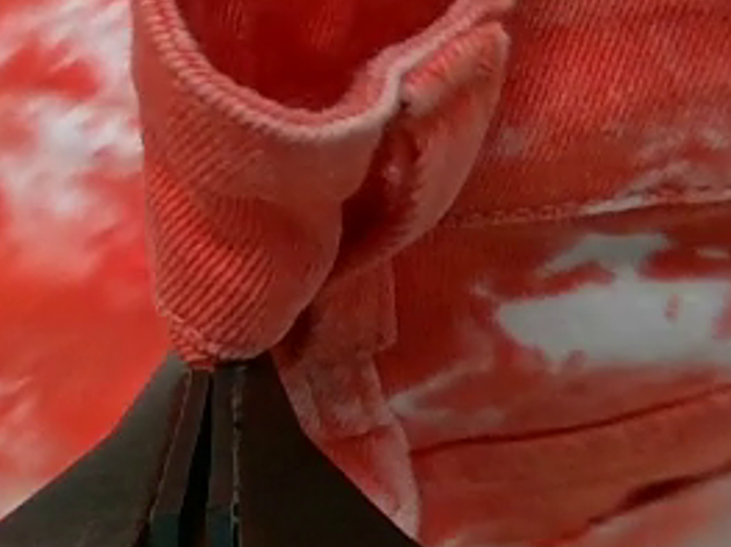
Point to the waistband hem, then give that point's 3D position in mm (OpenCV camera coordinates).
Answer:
(284,231), at (-9, -5, 120)

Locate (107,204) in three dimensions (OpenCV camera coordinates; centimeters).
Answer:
(-9.0, -2.4, 37.3)

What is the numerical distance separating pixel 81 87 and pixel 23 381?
0.110 metres

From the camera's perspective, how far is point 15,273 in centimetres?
37.9

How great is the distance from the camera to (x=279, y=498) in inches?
3.49

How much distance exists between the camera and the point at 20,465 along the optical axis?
0.359 metres

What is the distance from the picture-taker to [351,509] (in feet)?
0.288

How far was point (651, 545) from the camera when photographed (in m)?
0.286

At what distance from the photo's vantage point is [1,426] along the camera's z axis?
0.365 meters

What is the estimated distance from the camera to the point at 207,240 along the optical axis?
0.118m

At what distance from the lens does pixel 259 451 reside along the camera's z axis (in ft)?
0.328

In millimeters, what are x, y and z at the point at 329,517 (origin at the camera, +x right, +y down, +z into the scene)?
(-3, 19, 85)
